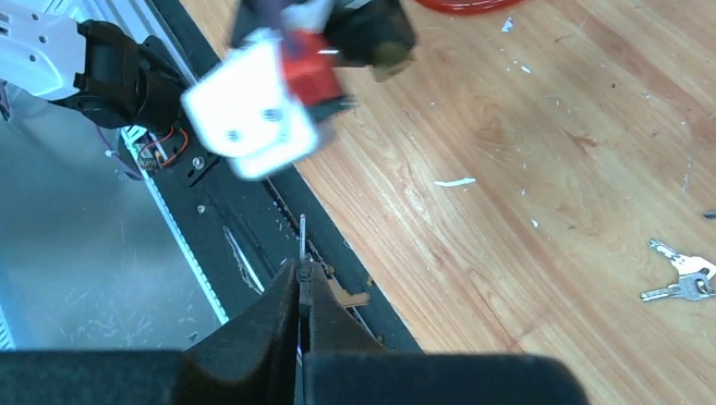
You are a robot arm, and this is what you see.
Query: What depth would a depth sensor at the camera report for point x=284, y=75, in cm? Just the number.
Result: 16.4
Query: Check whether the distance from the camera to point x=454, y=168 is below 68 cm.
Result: yes
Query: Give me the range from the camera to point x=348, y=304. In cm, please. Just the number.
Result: 44.7
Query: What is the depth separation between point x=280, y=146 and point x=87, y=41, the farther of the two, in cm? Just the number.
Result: 23.1
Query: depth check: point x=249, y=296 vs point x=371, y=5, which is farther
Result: point x=249, y=296
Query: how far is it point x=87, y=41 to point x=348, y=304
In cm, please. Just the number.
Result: 34.2
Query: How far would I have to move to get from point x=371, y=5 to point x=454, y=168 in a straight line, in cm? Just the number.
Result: 22.1
